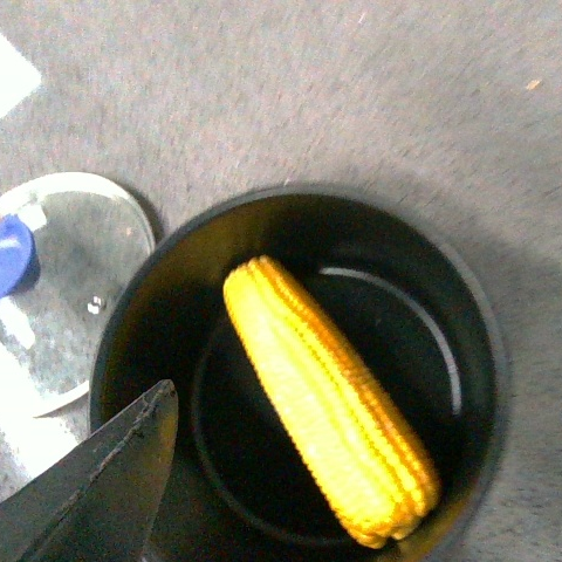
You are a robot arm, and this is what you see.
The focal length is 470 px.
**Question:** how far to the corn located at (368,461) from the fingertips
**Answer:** About 108 mm.

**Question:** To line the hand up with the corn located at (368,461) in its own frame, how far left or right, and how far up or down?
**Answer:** It's 8 mm right and 92 mm down in the gripper's frame.

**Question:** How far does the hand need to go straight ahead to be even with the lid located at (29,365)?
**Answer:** Still 150 mm.

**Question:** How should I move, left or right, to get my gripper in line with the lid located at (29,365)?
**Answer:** Going by the photo, left.

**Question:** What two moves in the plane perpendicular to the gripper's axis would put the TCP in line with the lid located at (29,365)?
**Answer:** The alignment correction needed for the lid located at (29,365) in gripper coordinates is 197 mm left and 119 mm down.

